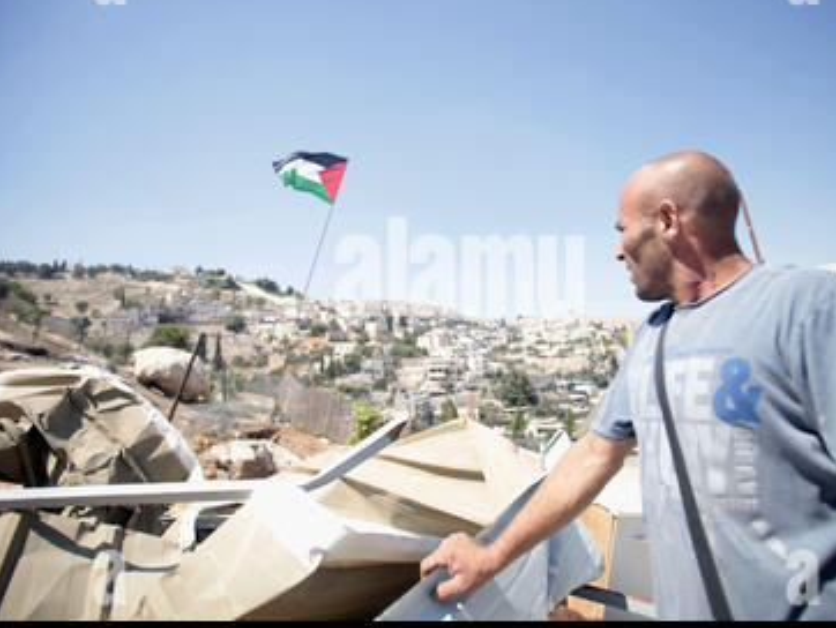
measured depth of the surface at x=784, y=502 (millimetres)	853
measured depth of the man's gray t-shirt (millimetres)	853
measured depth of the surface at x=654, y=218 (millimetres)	1073
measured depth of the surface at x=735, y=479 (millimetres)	886
